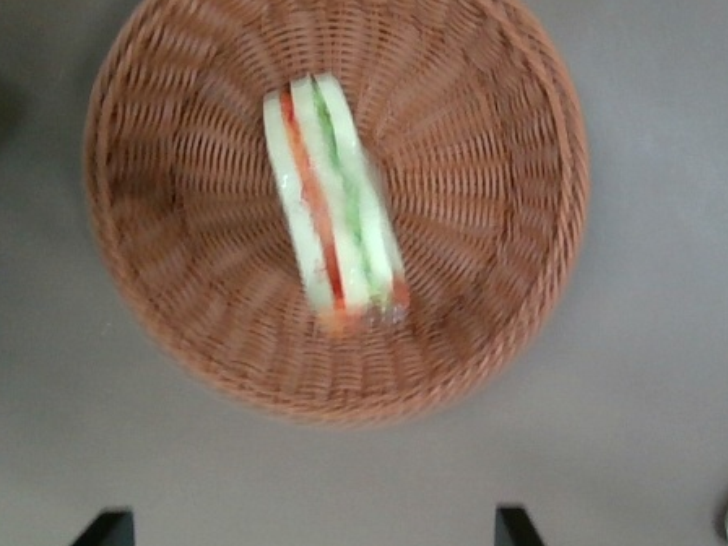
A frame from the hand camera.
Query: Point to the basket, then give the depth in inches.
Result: column 489, row 111, 16 inches
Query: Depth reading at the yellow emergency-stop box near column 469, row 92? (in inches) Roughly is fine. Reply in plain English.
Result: I can't answer that: there isn't a yellow emergency-stop box in the photo.
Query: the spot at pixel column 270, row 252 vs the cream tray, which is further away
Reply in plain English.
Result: I can't see the cream tray here.
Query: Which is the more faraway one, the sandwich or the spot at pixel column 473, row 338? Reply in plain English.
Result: In this photo, of the sandwich and the spot at pixel column 473, row 338, the more distant one is the spot at pixel column 473, row 338.
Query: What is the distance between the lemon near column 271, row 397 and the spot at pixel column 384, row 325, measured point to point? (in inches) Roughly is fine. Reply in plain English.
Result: I can't find the lemon in this picture.
